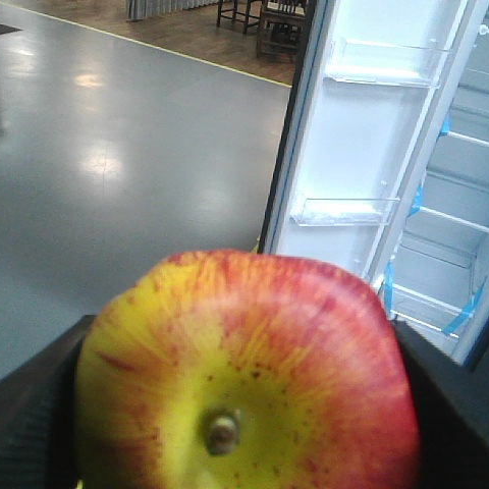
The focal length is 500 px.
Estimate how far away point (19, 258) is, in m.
2.069
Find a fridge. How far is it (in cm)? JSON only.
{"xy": [389, 107], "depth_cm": 123.1}
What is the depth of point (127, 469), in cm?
8.7
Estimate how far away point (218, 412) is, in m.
0.088
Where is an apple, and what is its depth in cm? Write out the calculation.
Pixel: (242, 369)
Edges: (77, 369), (403, 369)
Size in the image = 403 - 77 = 326 px
Real size ~ 5.9 cm
Distance from the camera = focal length * real size / size in the image = 500 * 5.9 / 326 = 9.0 cm
